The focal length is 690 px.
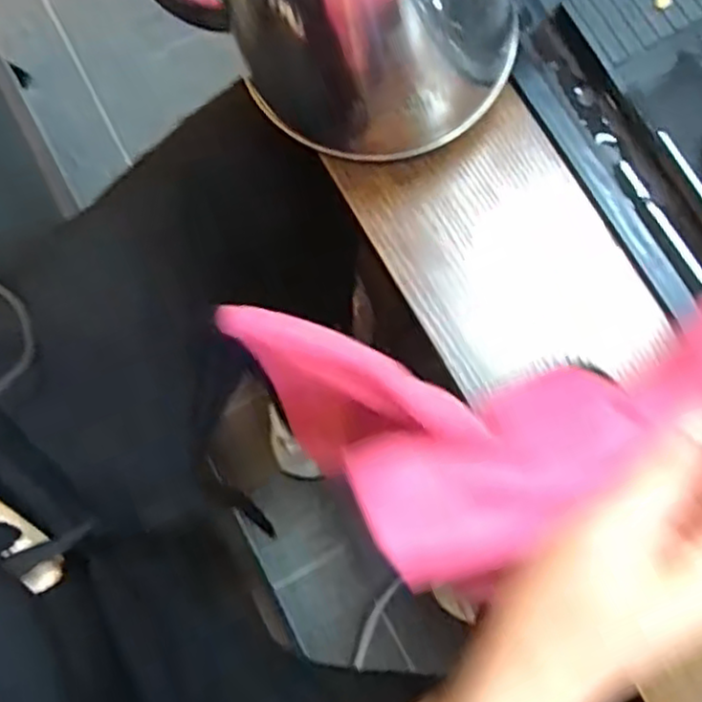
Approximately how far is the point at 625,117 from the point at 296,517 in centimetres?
65.0

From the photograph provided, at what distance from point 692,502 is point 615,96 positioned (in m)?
0.26

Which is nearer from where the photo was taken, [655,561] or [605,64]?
[655,561]

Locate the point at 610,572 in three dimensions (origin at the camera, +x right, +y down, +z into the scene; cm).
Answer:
(7.7, 6.6, 19.6)

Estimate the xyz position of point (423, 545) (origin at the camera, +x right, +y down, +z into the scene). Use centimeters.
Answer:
(2.3, 5.9, 20.9)

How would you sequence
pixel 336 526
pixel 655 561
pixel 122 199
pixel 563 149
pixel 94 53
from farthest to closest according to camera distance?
1. pixel 94 53
2. pixel 336 526
3. pixel 122 199
4. pixel 563 149
5. pixel 655 561

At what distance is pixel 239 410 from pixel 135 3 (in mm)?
598

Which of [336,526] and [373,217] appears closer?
[373,217]

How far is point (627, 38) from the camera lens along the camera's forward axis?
1.166 feet

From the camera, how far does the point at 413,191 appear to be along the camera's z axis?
35.3 centimetres

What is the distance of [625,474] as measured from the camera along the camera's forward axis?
7.69 inches

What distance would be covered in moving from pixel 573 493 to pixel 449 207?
197mm

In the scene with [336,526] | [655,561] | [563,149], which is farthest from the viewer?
[336,526]

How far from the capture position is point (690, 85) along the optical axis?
1.158ft

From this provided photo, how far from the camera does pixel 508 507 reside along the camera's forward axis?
0.664 ft

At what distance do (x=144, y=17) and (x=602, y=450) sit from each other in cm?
103.3

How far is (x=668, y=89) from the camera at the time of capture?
1.164 feet

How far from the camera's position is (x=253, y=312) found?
254 mm

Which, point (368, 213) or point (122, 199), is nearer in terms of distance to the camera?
point (368, 213)

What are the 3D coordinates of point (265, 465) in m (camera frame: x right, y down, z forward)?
(-0.102, 0.145, 0.901)

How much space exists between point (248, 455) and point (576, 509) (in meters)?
0.74

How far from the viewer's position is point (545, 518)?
0.656 feet

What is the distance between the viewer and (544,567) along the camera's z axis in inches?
7.90
